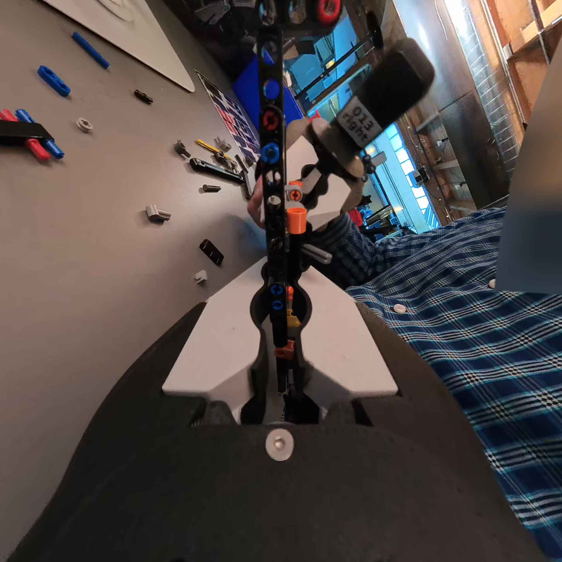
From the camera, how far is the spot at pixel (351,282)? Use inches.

Around 15.8 in

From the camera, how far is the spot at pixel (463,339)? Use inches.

Around 7.3 in

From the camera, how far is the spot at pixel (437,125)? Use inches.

Around 181.8 in

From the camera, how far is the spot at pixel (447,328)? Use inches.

Around 8.0 in

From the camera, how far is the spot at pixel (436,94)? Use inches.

Around 133.6 in

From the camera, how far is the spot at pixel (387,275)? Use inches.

Around 12.9 in

